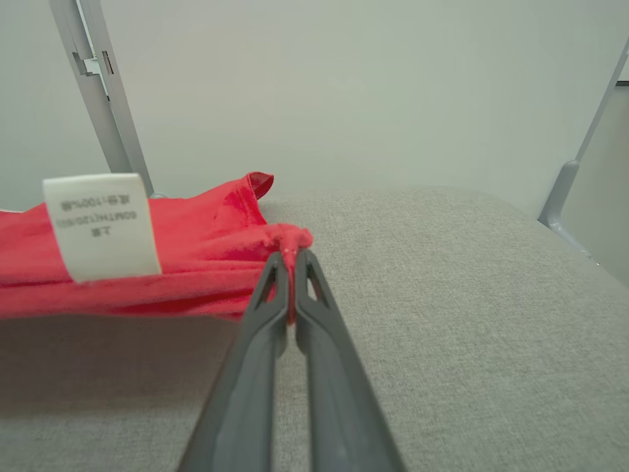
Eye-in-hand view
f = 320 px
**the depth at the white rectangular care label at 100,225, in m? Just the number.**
0.093

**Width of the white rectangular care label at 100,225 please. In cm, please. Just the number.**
2.7

